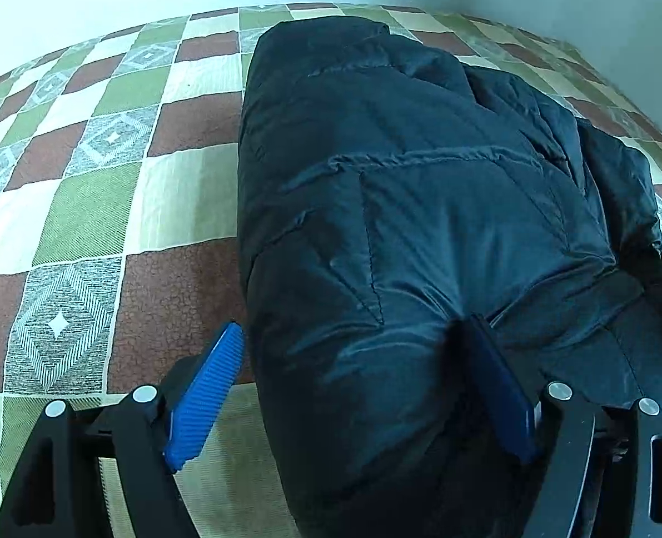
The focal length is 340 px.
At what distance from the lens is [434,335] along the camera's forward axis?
0.349ft

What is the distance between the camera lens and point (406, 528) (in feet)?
0.24

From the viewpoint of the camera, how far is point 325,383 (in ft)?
0.31

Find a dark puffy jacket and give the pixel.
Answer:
(408, 211)

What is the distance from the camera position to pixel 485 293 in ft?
0.39

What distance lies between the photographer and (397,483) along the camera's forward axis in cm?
8.2

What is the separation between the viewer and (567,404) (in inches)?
2.36

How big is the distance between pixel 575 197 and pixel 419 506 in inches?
6.51

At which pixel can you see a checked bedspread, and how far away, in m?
(74, 222), 0.228 m

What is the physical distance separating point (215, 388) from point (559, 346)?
0.12 meters

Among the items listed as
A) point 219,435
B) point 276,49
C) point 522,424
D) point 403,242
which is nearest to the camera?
point 522,424

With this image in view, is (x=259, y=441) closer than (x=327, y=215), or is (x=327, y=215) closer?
(x=327, y=215)

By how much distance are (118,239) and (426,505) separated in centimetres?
25.2

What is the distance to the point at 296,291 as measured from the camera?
111 mm

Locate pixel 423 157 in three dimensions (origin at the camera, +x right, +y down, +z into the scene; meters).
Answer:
(0.038, -0.045, 0.132)

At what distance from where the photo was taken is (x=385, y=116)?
14.1 cm

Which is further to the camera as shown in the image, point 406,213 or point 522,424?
point 406,213

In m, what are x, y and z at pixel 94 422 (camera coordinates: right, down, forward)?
(-0.060, 0.040, 0.065)

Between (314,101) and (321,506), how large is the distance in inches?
6.48
